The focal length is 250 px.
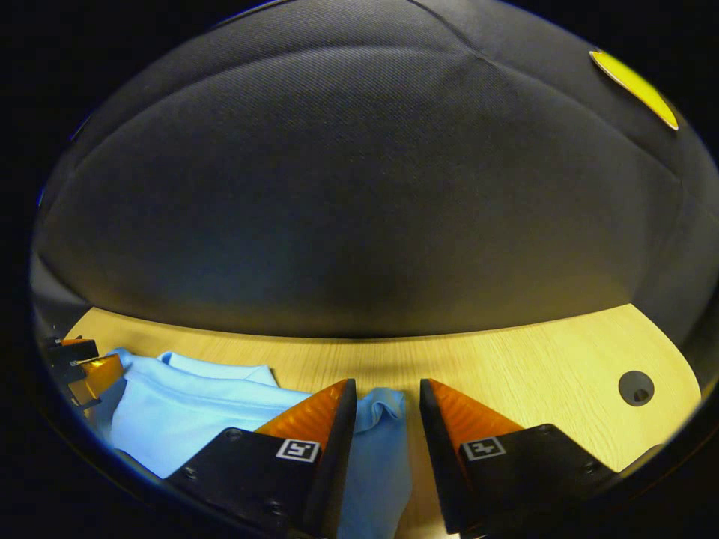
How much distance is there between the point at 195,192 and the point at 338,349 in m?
0.17

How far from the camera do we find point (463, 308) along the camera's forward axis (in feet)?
0.54

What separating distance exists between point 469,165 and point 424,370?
16.0 centimetres

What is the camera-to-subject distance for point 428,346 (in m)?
0.18

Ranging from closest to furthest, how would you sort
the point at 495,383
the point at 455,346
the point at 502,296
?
the point at 495,383 → the point at 502,296 → the point at 455,346

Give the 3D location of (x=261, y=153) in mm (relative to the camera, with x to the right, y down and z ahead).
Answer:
(-48, -62, 94)

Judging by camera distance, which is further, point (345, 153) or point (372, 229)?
point (372, 229)

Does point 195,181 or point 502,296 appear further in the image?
point 502,296

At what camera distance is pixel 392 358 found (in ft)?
0.59

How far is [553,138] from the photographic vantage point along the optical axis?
0.245ft

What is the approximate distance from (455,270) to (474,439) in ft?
0.35

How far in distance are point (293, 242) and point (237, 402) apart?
14.5cm

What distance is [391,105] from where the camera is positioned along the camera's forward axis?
79 mm

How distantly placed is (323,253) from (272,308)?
74mm

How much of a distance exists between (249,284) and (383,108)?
0.14 metres

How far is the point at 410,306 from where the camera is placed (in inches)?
6.50

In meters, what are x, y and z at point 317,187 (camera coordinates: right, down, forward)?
(-0.021, -0.044, 0.106)

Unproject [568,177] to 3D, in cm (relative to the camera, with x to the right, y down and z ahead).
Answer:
(11.8, -6.3, 8.7)

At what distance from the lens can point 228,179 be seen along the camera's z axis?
10.2 centimetres

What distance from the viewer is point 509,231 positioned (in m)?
0.12

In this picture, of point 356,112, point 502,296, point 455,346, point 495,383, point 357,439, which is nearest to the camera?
point 356,112

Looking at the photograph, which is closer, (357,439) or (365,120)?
(365,120)

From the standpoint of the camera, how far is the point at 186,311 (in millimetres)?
186
